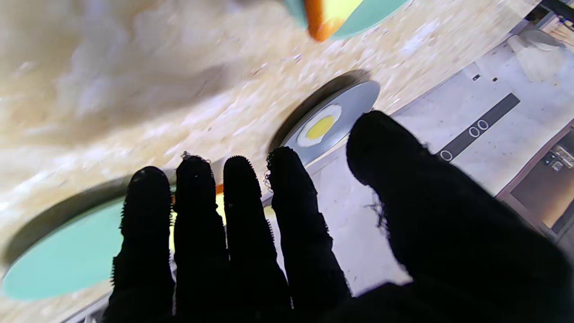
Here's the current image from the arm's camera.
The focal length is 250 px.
Give me the depth of point (x=371, y=75).
[A] 0.33 meters
[B] 0.16 meters
Answer: A
Is point (x=73, y=146) in excess of 0.07 meters from the lens?
[A] Yes
[B] No
Answer: A
Does point (x=44, y=211) lie beyond 0.4 meters of the camera?
[A] Yes
[B] No
Answer: B
From point (x=451, y=71), how far is point (x=209, y=62)?
[A] 0.74 meters
[B] 1.30 meters
Answer: A
Compute the norm of the vector from point (x=20, y=164) to point (x=44, y=211).
[A] 0.06 meters
[B] 0.03 meters
Answer: A
Is distance camera to point (x=20, y=164) smaller than 0.061 meters?
[A] No
[B] Yes
Answer: A
